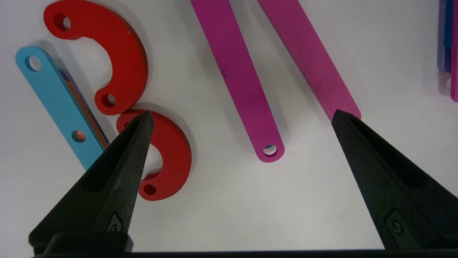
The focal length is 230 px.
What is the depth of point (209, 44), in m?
0.135
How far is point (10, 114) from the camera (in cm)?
16.3
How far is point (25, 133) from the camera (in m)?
0.168
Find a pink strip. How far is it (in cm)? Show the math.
Pixel: (213, 10)
Edge pixels: (225, 83), (255, 71)
Apparent span = sqrt((255 - 225)**2 + (83 - 71)**2) = 32 px
True span ~ 1.9 cm
Distance from the camera = focal length * true span / apparent span = 230 * 1.9 / 32 = 13.7 cm
